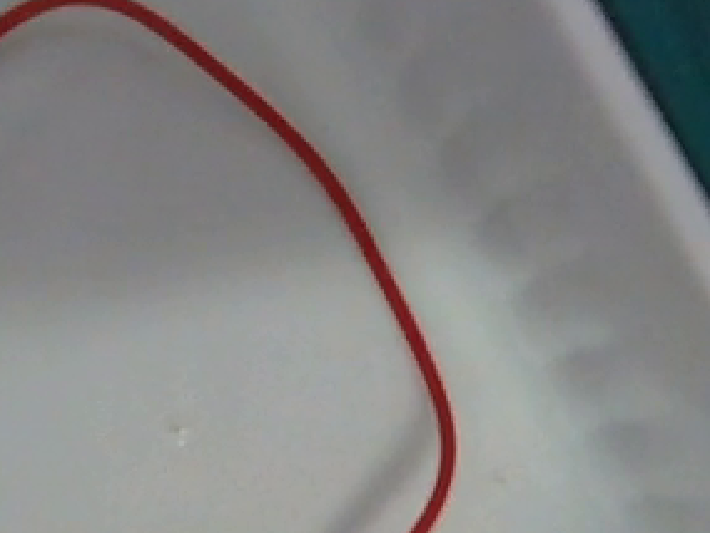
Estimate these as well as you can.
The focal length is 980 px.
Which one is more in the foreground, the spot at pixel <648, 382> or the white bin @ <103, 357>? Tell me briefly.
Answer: the spot at pixel <648, 382>
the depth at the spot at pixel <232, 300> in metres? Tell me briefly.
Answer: About 0.189 m from the camera.
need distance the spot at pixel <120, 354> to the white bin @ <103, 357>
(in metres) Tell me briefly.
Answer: 0.003 m or so.
